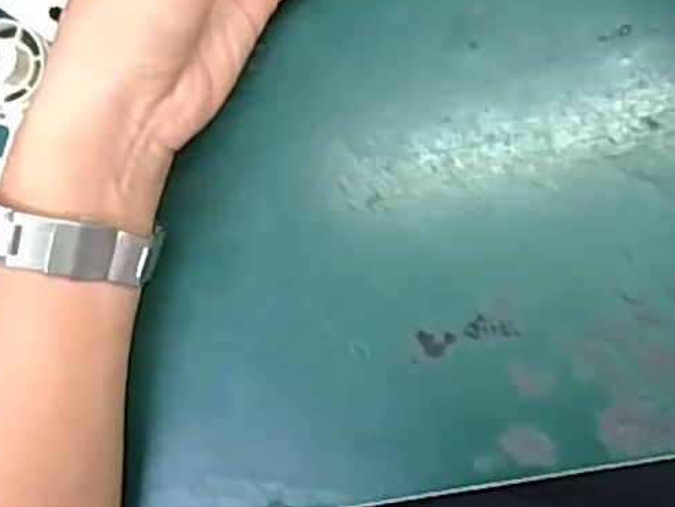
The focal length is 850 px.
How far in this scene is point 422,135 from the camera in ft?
1.234

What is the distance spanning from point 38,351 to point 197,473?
10.3 cm

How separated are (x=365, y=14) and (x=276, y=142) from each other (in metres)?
0.070

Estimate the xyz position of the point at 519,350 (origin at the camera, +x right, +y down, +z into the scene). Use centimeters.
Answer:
(7.9, 4.2, 37.5)

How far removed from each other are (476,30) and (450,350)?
0.141 meters

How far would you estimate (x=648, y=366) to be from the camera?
0.371m

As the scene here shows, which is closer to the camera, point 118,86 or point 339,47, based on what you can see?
point 118,86

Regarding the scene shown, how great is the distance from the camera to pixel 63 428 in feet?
1.062

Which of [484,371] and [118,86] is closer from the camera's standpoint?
[118,86]

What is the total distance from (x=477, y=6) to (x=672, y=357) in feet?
0.571

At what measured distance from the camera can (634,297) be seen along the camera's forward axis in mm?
372

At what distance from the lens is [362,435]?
377 millimetres

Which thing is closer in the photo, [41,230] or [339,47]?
[41,230]

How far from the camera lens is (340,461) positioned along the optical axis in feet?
1.238

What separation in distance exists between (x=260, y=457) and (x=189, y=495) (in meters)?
0.037

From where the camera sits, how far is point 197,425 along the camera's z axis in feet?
1.249

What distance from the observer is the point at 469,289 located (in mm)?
376

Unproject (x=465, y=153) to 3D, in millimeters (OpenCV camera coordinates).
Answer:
(56, -44, 375)

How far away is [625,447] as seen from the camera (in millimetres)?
371

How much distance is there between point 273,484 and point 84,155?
0.560 feet

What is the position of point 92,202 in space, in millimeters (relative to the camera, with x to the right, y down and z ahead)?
(-91, -19, 311)
